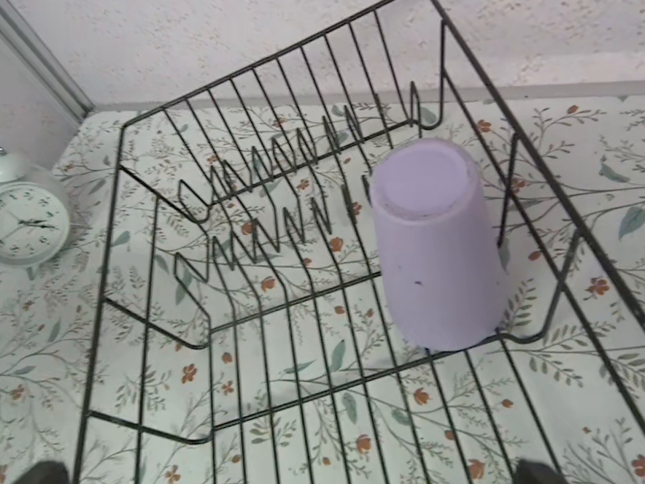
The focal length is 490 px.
Compute the depth of the lilac tumbler in camera coordinates. Give it in centimetres.
Answer:
26.9 centimetres.
How much distance separates the camera from the white clock in centimetres?
Answer:
56.4 centimetres from the camera.
Let me know whether the lilac tumbler exceeds 4 centimetres in width. Write 1 for yes and 0 for no.
Answer:
1
Tell me the actual length of the lilac tumbler. Give it in centimetres.
Answer:
Around 14.2 centimetres long.
what is distance between the lilac tumbler at pixel (436, 236) and the white clock at pixel (8, 212)
Give it in centimetres.
Answer:
Roughly 50.2 centimetres in a straight line.
